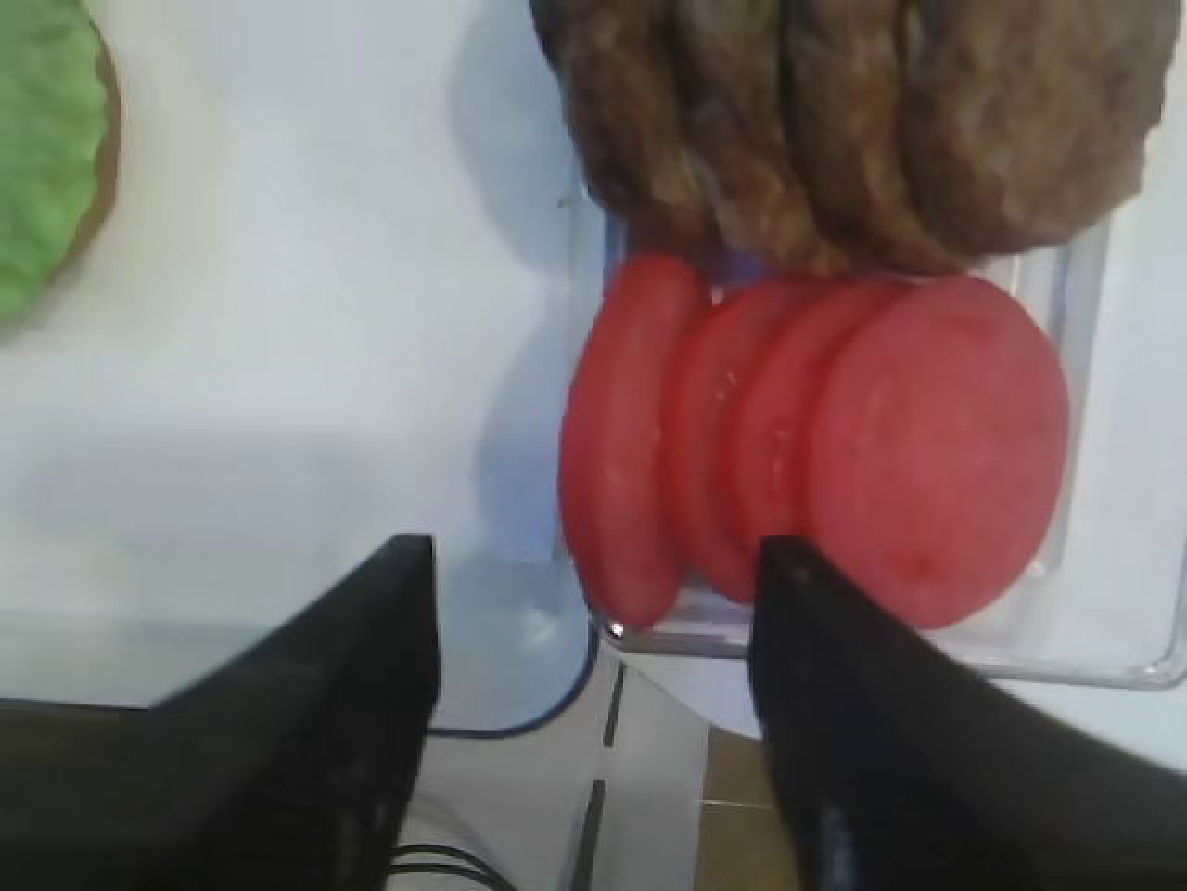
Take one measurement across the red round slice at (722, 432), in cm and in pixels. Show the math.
Real span ≈ 6.5 cm
Edges: (694, 567), (754, 284)
Apparent span = √((754 - 694)² + (567 - 284)²) = 289 px
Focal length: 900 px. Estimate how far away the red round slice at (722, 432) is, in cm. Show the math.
Distance = focal length × real span / apparent span = 900 × 6.5 / 289 = 20.2 cm
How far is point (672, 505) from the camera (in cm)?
19.9
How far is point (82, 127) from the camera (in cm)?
21.2
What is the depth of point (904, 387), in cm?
20.8
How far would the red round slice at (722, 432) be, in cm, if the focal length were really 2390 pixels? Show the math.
Distance = focal length × real span / apparent span = 2390 × 6.5 / 289 = 53.8 cm
